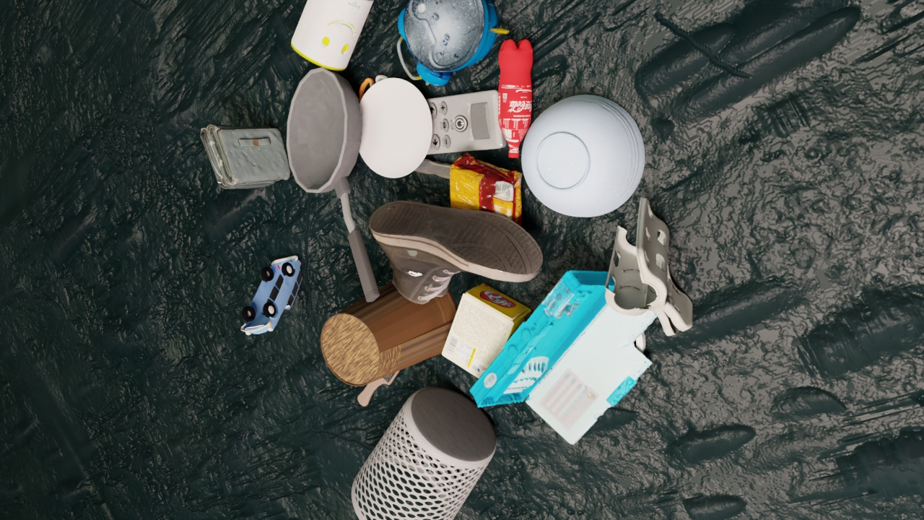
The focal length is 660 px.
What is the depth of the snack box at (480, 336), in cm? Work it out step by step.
Endpoints: (503, 293), (455, 365)
Physical span ~ 11.8 cm
Apparent span = sqrt((503 - 455)**2 + (365 - 293)**2) = 87 px
Depth = focal length * physical span / apparent span = 660 * 11.8 / 87 = 89.5 cm
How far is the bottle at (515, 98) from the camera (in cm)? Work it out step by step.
Endpoints: (515, 41), (512, 158)
Physical span ~ 14.4 cm
Apparent span = sqrt((515 - 512)**2 + (158 - 41)**2) = 117 px
Depth = focal length * physical span / apparent span = 660 * 14.4 / 117 = 81.2 cm
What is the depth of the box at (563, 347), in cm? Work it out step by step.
Endpoints: (599, 271), (483, 407)
Physical span ~ 22.6 cm
Apparent span = sqrt((599 - 483)**2 + (407 - 271)**2) = 179 px
Depth = focal length * physical span / apparent span = 660 * 22.6 / 179 = 83.3 cm
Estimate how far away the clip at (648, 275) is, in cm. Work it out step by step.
Endpoints: (640, 198), (683, 331)
Physical span ~ 15.9 cm
Apparent span = sqrt((683 - 640)**2 + (331 - 198)**2) = 140 px
Depth = focal length * physical span / apparent span = 660 * 15.9 / 140 = 75.0 cm
